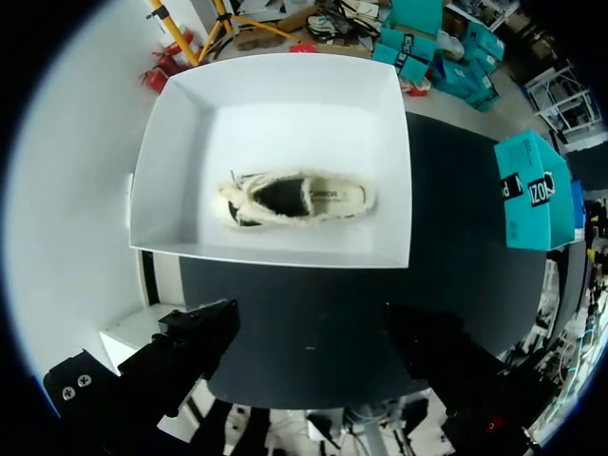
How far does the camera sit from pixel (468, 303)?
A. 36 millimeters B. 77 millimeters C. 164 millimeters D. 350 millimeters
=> D.
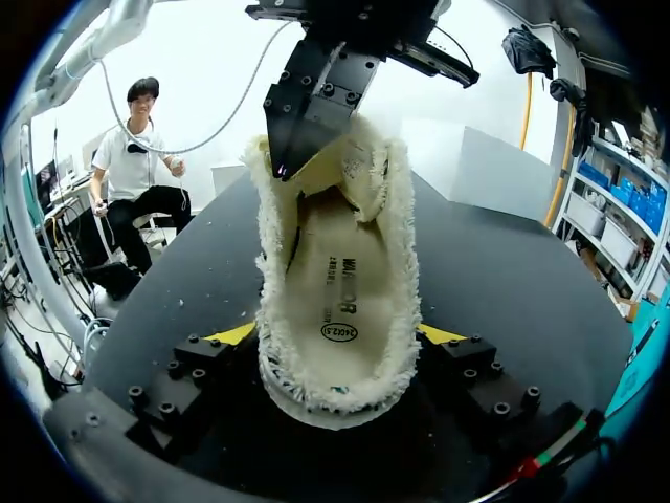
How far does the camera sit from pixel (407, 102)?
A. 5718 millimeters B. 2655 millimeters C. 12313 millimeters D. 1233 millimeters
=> D.
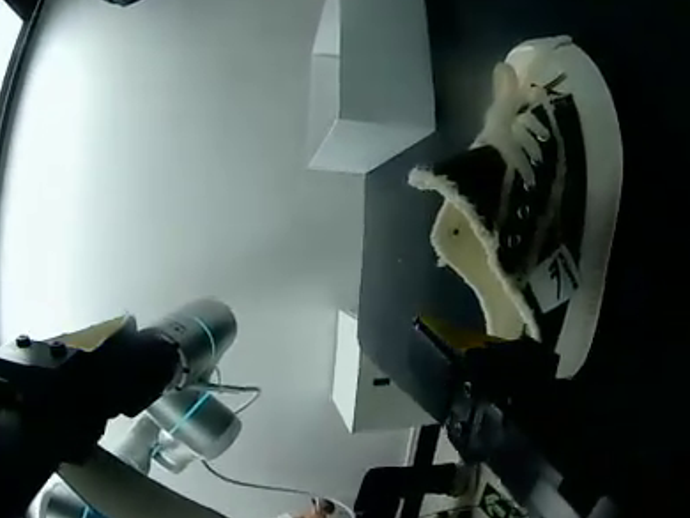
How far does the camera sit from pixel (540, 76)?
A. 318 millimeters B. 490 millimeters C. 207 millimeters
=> C.
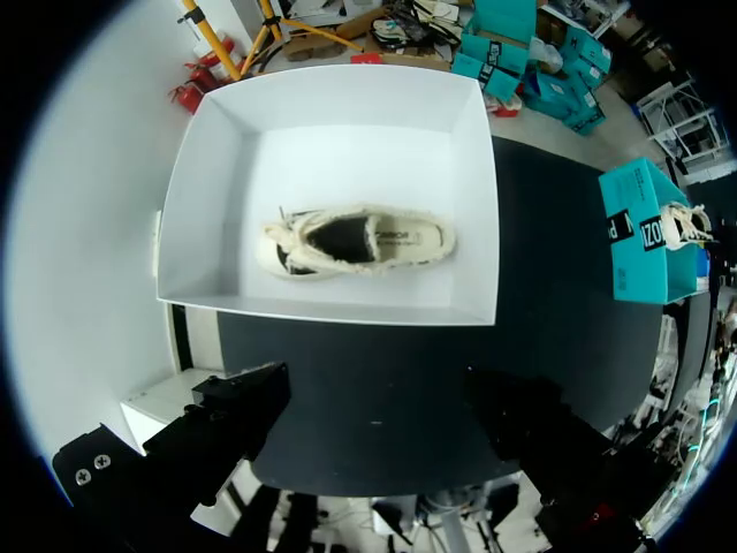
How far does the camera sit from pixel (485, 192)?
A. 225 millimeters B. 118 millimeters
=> A.
